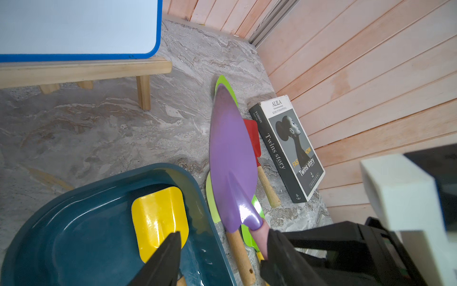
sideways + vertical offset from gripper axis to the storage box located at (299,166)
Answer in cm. Right by 20.5 cm and down by 15.6 cm
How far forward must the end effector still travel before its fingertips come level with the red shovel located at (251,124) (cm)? 32.7 cm
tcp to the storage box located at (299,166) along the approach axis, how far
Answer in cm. 30.7 cm
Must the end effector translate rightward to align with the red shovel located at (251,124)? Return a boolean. True
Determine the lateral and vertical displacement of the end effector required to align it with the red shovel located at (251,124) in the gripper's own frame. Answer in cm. Right by 6.9 cm and down by 5.1 cm
